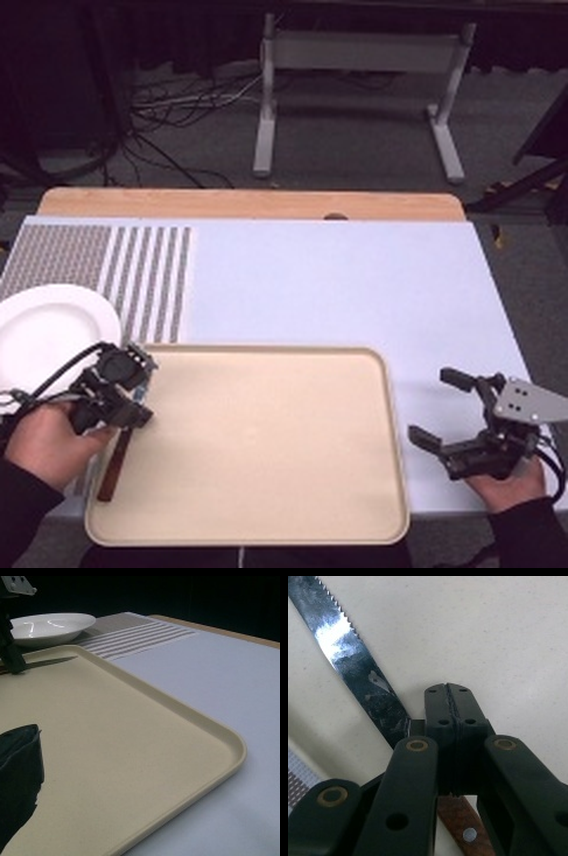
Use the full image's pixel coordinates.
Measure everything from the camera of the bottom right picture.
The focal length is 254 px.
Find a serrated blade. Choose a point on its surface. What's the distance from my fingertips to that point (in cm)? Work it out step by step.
Where the fingertips would meet: at (450, 720), depth ~ 11.2 cm
Serrated blade: at (338, 640), depth ~ 10.4 cm
Ahead = object depth - fingertip depth = 10.4 - 11.2 = -0.8 cm
Right of the fingertips ~ -4.7 cm
Down from the fingertips ~ -3.3 cm
Straight-line distance = sqrt(ahead**2 + right**2 + down**2) = sqrt((-0.8)**2 + (-4.7)**2 + (-3.3)**2) = 5.8 cm
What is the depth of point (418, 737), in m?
0.077
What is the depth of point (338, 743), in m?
0.106
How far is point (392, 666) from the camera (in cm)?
10.7
